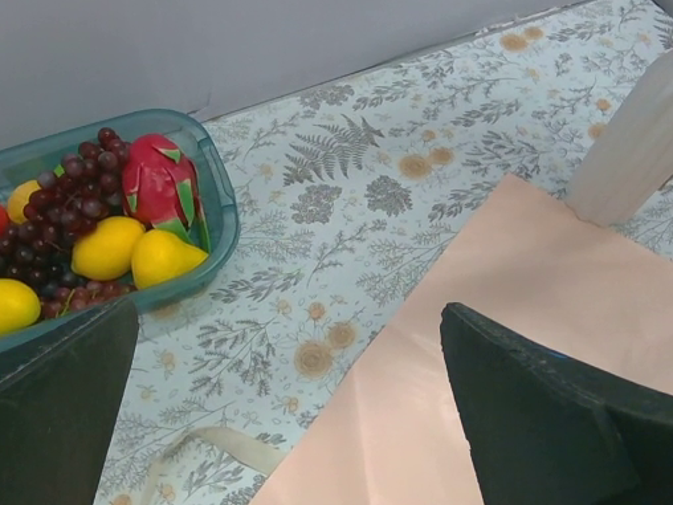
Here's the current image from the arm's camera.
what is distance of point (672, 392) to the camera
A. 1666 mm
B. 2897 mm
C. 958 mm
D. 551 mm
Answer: D
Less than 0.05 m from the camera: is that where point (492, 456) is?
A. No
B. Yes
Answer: A
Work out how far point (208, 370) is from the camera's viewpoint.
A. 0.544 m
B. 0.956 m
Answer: A
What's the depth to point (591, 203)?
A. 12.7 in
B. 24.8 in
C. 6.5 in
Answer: B
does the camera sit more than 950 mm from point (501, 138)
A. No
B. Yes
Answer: A
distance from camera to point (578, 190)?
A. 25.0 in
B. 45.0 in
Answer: A
